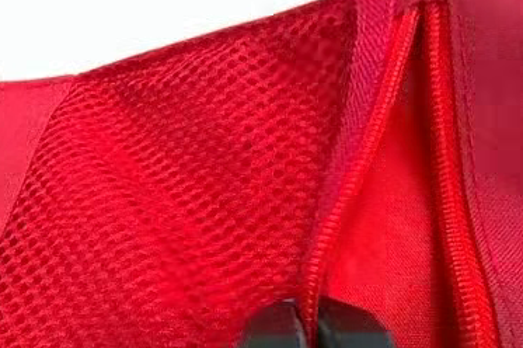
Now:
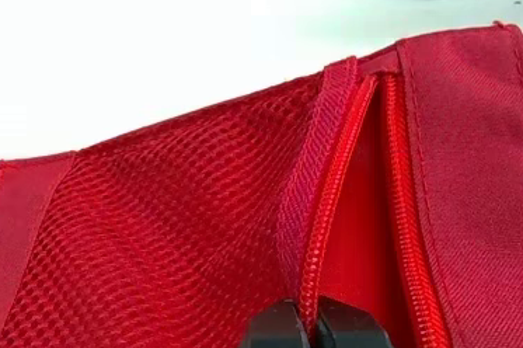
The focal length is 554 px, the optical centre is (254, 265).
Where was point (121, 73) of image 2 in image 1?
out of view
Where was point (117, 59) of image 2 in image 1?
out of view
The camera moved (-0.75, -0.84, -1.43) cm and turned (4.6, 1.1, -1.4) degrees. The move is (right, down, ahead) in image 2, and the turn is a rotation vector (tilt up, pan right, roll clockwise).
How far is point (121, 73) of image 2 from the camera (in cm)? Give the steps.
Same point in image 1: out of view, so can't triangulate
Estimated depth ≈ 24.6 cm
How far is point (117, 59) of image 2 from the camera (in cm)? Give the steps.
Same point in image 1: out of view, so can't triangulate
Estimated depth ≈ 25.4 cm
